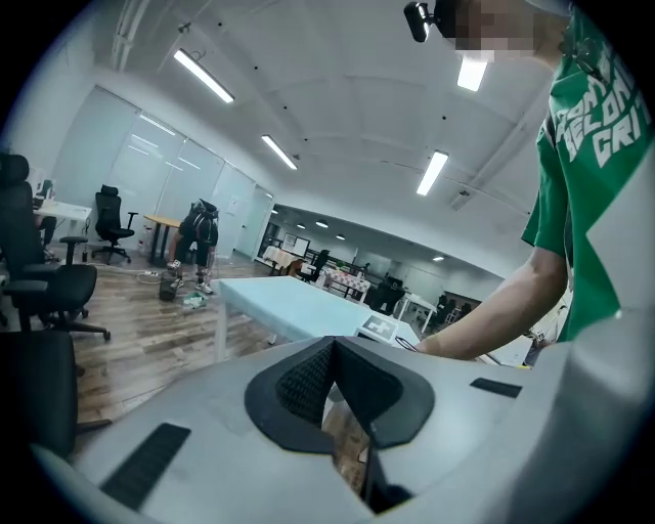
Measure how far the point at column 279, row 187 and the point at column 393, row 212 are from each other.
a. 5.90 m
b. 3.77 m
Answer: b
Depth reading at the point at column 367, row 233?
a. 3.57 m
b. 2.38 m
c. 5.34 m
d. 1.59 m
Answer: c
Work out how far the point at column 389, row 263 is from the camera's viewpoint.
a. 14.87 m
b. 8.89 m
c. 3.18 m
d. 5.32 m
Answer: d
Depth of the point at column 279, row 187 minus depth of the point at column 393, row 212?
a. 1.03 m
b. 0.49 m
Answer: a
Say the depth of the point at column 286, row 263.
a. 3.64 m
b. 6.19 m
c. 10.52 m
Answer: a
